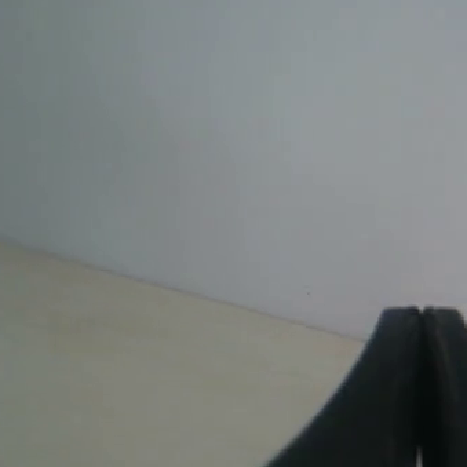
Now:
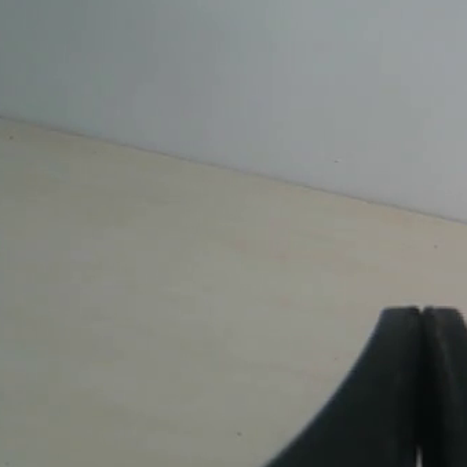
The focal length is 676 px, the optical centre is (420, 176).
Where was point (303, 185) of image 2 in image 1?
[277, 313]
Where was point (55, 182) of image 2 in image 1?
[28, 303]
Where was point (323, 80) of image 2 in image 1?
[305, 211]
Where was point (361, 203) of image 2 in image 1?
[334, 334]
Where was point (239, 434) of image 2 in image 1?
out of view
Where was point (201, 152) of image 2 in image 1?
[178, 276]
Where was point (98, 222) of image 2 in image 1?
[66, 347]
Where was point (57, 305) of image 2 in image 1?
[16, 436]
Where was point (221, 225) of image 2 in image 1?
[190, 354]
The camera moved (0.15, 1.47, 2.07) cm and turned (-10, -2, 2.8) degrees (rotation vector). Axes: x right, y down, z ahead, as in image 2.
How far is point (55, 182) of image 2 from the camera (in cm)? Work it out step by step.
In image 1: (28, 303)
Lens distortion: too large to triangulate
Estimated depth: about 59.2 cm
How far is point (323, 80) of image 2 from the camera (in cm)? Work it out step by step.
In image 1: (305, 211)
Lens distortion: small
With the camera's turn undone = (305, 211) rotated by (10, 2, -2.8) degrees = (328, 98)
Disparity in y = 98 - 80 = 18 px
Pixels from centre = 98 - 176 = -78 px
Depth = (focal length * move down - pixels from centre * move ahead) / disparity = (676 * 1.47 - (-78) * 2.07) / 18 = (993.72 - (-161.46)) / 18 = 1155.18 / 18 = 64.2 cm
